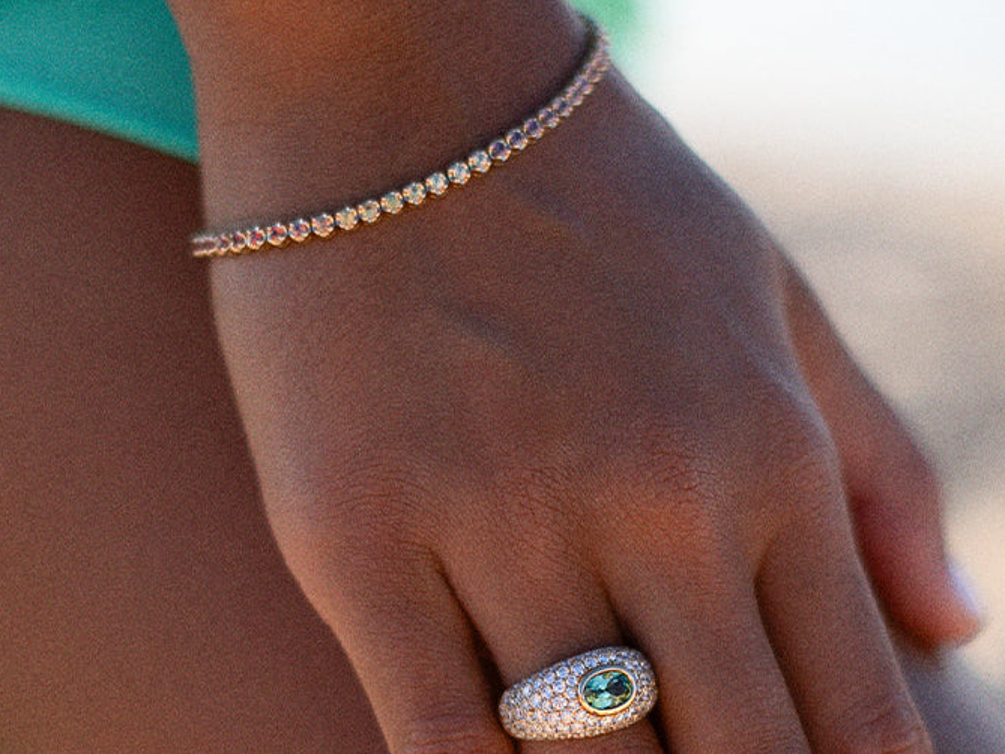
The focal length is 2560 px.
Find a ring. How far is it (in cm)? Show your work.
Position in the image: (580, 696)
Endpoints: (497, 718), (657, 679)
Size in the image = √((657 - 497)² + (718 - 679)²) = 165 px
True size ≈ 2.0 cm
Distance from the camera = focal length × true size / size in the image = 2560 × 2.0 / 165 = 31.0 cm
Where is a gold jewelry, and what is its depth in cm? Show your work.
Position in the image: (418, 185)
Endpoints: (193, 254), (610, 62)
Size in the image = √((610 - 193)² + (254 - 62)²) = 459 px
True size ≈ 6.2 cm
Distance from the camera = focal length × true size / size in the image = 2560 × 6.2 / 459 = 34.6 cm
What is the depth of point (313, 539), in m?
0.327
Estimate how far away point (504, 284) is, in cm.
33.7
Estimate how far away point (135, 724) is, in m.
0.348
